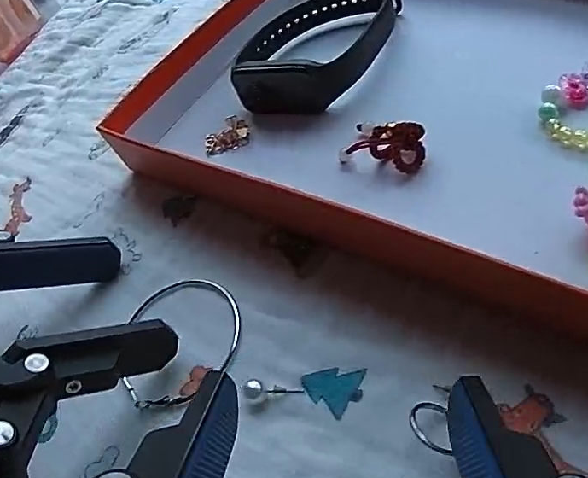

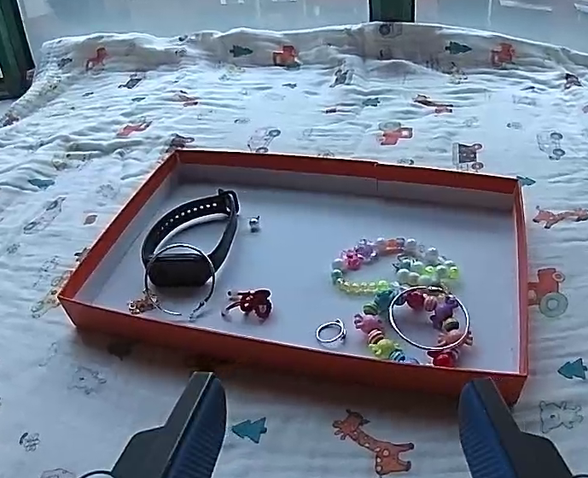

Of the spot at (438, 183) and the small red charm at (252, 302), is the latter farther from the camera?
No
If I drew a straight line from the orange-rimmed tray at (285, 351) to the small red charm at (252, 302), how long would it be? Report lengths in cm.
~6.0 cm
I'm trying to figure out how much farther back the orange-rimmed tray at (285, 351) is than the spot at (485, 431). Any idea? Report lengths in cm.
~19.6 cm
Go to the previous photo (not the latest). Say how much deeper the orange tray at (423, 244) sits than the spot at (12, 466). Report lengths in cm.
~3.1 cm
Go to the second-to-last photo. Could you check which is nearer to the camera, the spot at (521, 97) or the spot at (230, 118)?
The spot at (521, 97)
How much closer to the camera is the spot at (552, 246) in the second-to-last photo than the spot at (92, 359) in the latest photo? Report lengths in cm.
18.1 cm
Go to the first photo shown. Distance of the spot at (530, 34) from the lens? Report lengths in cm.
~21.3 cm
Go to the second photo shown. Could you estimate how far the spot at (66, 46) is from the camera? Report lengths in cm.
~70.3 cm
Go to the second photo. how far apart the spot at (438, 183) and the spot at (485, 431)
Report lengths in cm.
~33.6 cm
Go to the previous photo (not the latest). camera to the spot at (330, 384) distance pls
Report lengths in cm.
~15.0 cm
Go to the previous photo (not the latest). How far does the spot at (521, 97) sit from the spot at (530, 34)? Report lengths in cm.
~4.7 cm
